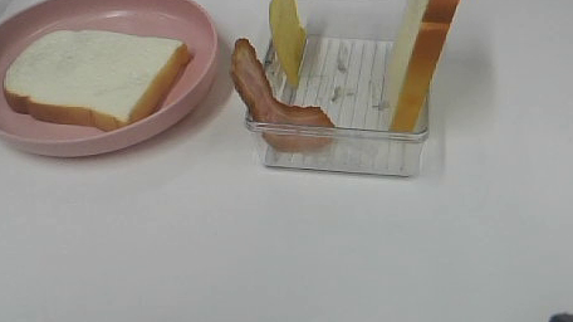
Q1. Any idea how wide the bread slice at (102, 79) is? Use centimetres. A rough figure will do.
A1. 13 cm.

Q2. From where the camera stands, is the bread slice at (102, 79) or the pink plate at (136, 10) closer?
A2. The bread slice.

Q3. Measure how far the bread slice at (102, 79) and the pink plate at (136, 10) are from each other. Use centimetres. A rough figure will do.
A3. 12 cm.

